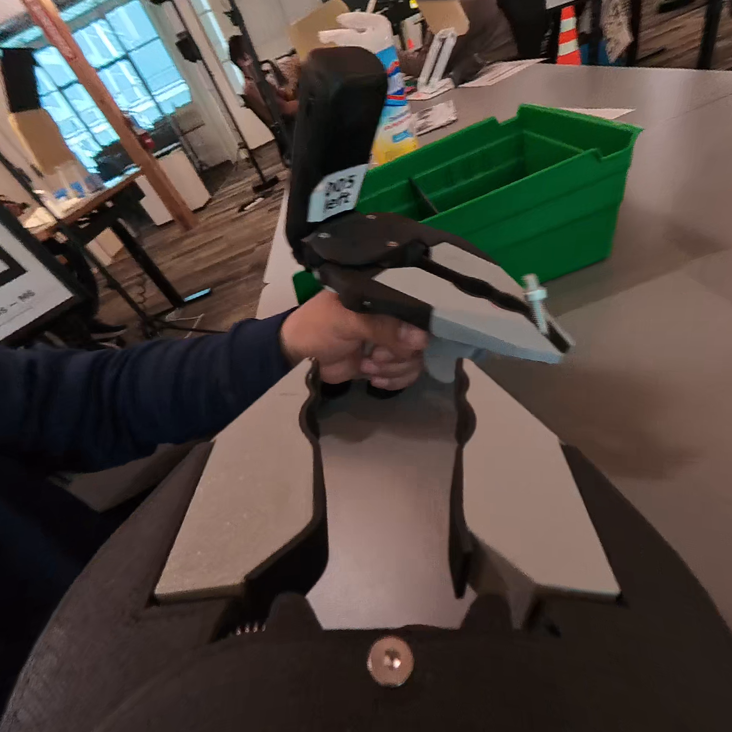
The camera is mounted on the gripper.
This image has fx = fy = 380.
Estimate how far point (x=184, y=664) lies from point (x=177, y=538) in the physical scene. 2.5 centimeters
Need depth of point (x=149, y=382) from the camera. 36.9 centimeters
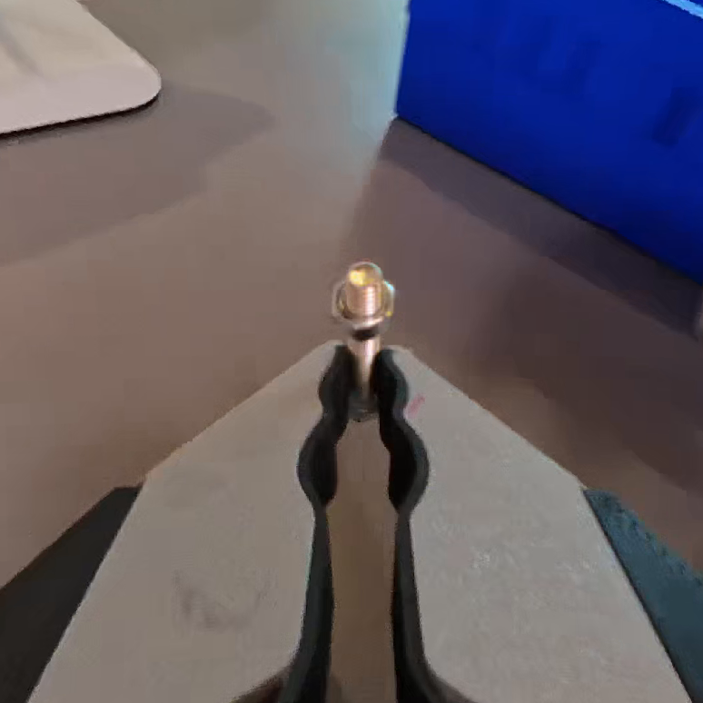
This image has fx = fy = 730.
Estimate how far point (x=500, y=678) lies from point (x=274, y=316) in the physical scene. 21.4 centimeters
Need depth of point (x=274, y=316) from the camera. 27.3 centimeters
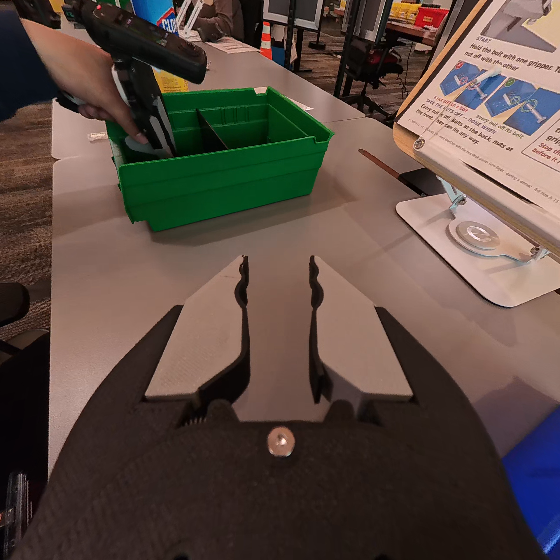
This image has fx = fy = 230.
Estimate how far point (x=398, y=31) lies from point (x=510, y=354) in the physical scene. 291.3 centimeters
Need depth of point (x=526, y=218) from the camera. 22.1 centimeters
